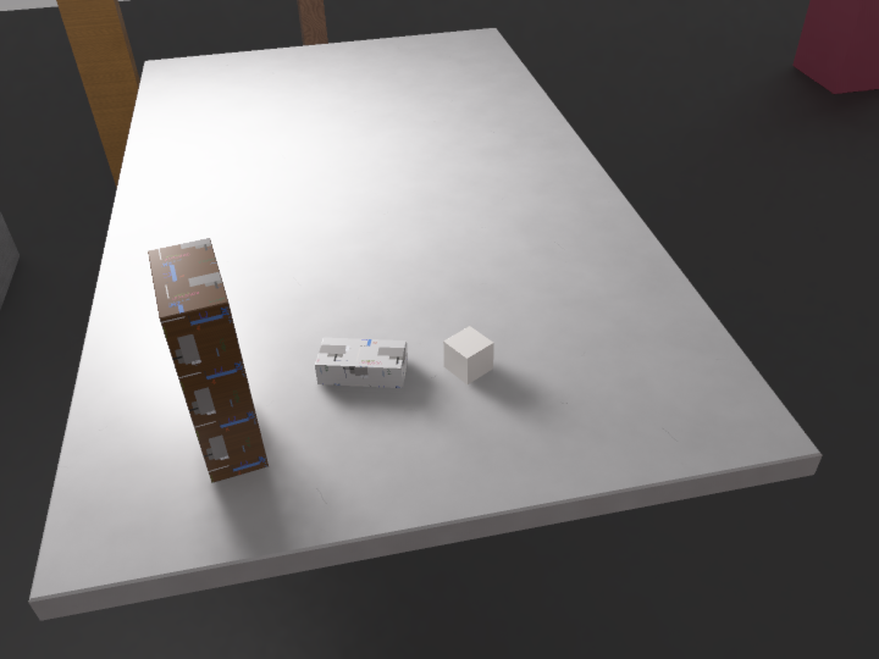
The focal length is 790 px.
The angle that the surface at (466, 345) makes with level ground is 0°.
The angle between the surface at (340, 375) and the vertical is 0°.
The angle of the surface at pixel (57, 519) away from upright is 90°.
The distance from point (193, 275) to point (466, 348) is 11 inches.
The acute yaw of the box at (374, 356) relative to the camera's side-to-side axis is 5°.
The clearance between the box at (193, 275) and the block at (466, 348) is 7 inches.
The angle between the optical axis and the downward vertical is 50°.
